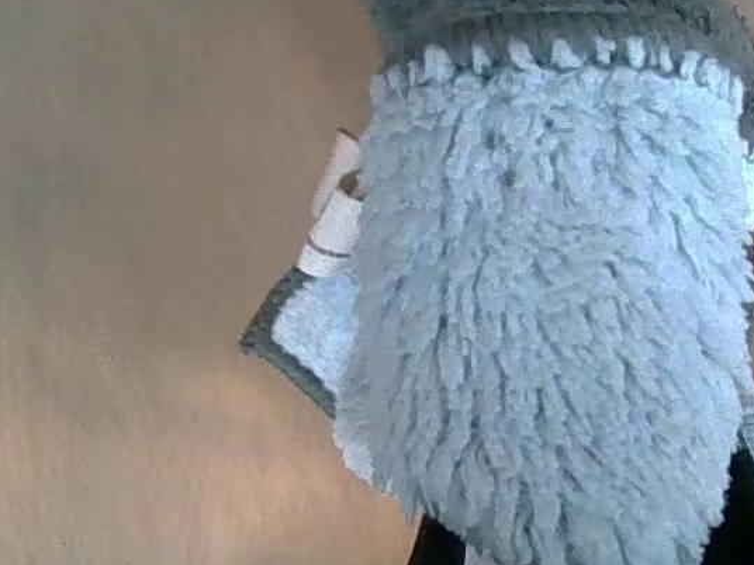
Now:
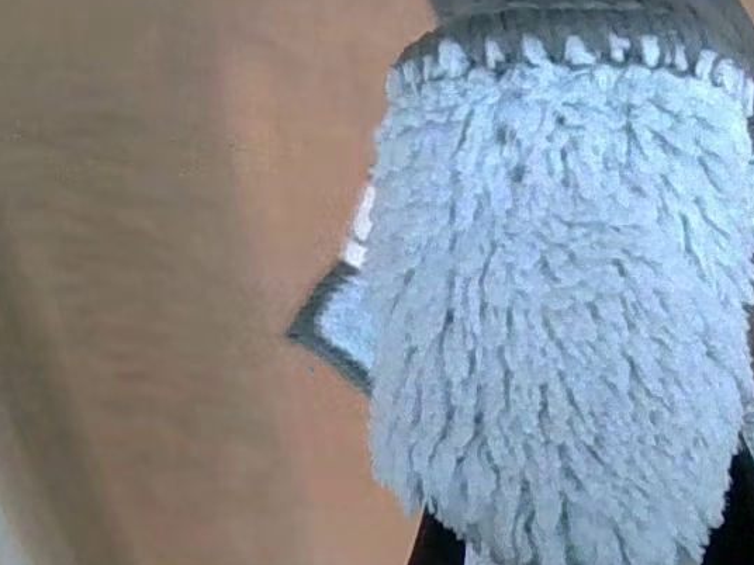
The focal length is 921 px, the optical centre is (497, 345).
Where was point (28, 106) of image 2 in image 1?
out of view
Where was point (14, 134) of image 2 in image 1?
out of view
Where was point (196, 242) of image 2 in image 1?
out of view
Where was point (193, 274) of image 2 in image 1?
out of view
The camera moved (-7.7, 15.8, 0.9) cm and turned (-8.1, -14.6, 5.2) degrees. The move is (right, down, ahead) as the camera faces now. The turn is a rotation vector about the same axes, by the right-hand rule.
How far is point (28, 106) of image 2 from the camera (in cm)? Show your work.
In image 1: out of view, so can't triangulate
Estimated depth: about 41.8 cm
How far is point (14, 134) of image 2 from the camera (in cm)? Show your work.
In image 1: out of view, so can't triangulate
Estimated depth: about 42.7 cm
